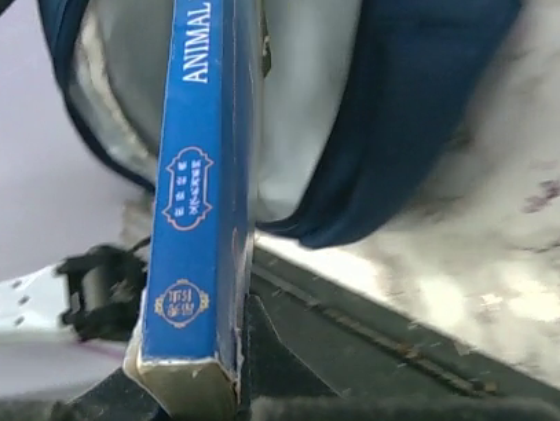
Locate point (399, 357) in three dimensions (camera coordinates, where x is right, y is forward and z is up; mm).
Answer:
(77, 349, -95)

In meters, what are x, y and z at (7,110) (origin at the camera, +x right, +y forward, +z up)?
(-0.355, 0.685, 0.130)

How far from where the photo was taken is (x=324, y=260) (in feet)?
1.355

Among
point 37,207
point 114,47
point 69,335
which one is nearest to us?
point 114,47

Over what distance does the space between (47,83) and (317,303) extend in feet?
1.653

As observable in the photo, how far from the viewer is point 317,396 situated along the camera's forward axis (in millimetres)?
76

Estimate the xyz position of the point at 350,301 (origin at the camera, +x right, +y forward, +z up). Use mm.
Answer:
(50, 388, -66)

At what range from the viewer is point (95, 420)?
0.218ft

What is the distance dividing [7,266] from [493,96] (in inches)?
26.37

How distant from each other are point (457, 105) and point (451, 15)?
1.62 inches

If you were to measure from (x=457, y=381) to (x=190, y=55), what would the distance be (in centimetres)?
27.3

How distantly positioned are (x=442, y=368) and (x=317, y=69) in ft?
0.616

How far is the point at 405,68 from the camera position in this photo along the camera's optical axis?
0.272 m

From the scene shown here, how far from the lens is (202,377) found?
0.074 m

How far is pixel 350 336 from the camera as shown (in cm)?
38.8

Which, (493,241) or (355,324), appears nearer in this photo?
(493,241)

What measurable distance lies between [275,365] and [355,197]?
0.698 ft

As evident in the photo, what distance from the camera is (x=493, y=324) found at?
11.55 inches

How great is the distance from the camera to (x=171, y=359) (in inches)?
2.84

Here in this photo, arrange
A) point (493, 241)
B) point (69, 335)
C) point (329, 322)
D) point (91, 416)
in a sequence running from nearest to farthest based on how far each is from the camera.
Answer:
point (91, 416)
point (493, 241)
point (329, 322)
point (69, 335)

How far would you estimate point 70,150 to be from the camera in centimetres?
74.1

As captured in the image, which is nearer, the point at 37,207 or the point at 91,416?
the point at 91,416

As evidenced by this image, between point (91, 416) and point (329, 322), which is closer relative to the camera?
point (91, 416)
